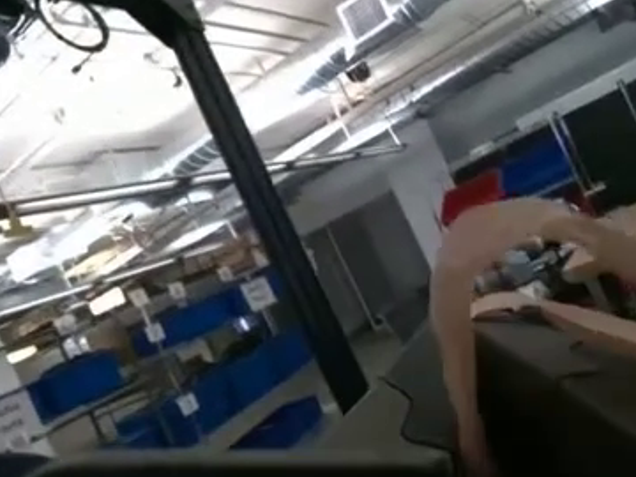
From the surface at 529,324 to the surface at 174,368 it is 393.7 cm.
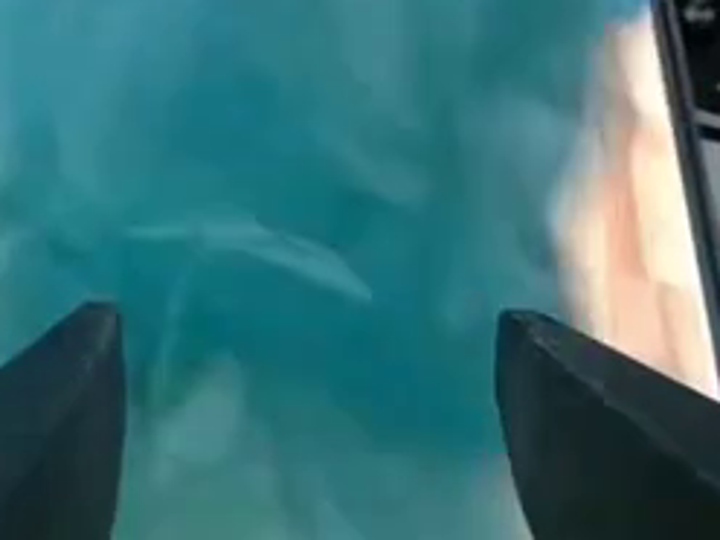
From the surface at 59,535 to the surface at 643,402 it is 5.1 cm.
